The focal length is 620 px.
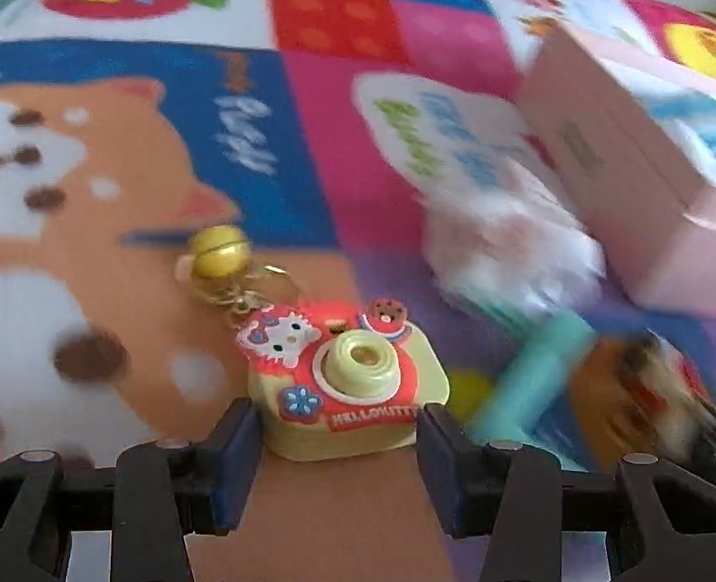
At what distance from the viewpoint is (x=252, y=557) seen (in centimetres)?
13.8

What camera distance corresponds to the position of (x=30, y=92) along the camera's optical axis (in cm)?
25.9

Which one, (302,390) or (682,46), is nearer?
(302,390)

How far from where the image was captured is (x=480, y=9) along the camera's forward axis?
469mm

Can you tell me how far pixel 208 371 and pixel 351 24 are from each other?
311mm

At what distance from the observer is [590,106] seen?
11.90 inches

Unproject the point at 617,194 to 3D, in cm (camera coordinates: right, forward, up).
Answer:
(12.5, 27.6, 4.5)

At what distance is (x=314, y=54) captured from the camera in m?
0.359

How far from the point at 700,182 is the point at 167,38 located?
29.5cm

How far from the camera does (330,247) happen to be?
0.234 meters

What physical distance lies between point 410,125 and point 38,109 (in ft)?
0.625

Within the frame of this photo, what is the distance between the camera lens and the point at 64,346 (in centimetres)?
16.5

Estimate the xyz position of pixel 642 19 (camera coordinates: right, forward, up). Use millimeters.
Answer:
(302, 555, 282)

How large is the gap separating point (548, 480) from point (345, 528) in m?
0.077

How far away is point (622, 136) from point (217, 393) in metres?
0.223

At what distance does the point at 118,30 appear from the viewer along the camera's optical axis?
327mm

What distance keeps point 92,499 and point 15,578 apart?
0.087 feet

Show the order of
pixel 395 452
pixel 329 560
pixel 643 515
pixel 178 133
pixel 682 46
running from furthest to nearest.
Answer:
pixel 682 46
pixel 178 133
pixel 395 452
pixel 329 560
pixel 643 515

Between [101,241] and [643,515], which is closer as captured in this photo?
[643,515]

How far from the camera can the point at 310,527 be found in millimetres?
149

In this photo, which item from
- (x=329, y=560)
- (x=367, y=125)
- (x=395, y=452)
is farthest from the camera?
(x=367, y=125)

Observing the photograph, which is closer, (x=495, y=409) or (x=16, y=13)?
(x=495, y=409)

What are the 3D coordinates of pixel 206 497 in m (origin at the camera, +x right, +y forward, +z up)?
(-0.024, 0.092, -0.033)
